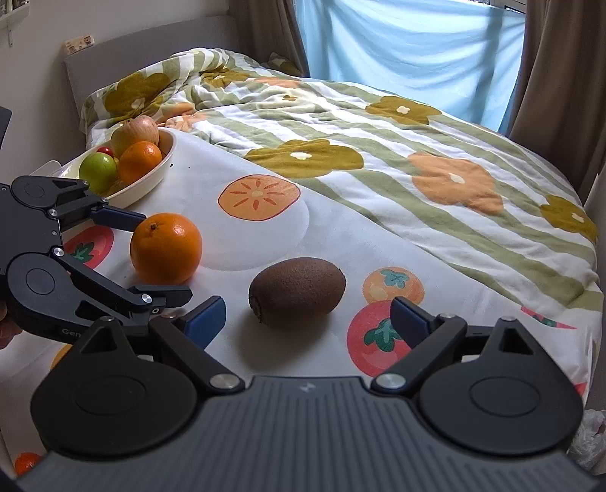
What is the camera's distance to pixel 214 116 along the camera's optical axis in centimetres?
97.6

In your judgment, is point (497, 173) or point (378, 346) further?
point (497, 173)

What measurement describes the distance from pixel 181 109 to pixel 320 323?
43.35 inches

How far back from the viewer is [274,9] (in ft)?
4.28

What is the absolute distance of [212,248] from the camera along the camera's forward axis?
0.24m

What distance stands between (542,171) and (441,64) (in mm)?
744

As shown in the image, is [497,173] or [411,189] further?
[497,173]

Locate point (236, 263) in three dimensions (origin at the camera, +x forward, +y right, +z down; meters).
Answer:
(0.229, -0.058, 0.025)

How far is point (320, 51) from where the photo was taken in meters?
1.44

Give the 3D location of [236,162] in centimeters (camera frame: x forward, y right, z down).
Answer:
(35.1, -9.0, -9.2)

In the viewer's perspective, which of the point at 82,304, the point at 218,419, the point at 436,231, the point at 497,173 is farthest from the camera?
the point at 497,173

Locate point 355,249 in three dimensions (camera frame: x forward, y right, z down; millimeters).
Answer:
(242, 43, 14)

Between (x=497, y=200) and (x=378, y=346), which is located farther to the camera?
(x=497, y=200)

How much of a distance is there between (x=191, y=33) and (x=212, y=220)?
1.55 m

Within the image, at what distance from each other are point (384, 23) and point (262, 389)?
1613mm

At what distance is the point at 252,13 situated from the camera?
53.72 inches

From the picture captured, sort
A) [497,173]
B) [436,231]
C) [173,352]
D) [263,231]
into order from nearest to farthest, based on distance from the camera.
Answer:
[173,352]
[263,231]
[436,231]
[497,173]

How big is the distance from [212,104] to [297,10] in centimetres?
93.9

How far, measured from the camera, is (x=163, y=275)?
0.19m

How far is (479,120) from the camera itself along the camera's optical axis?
1.14 m

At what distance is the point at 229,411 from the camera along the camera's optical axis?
0.147 ft

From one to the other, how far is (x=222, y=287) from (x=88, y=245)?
17.3cm

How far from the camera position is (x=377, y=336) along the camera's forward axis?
183mm
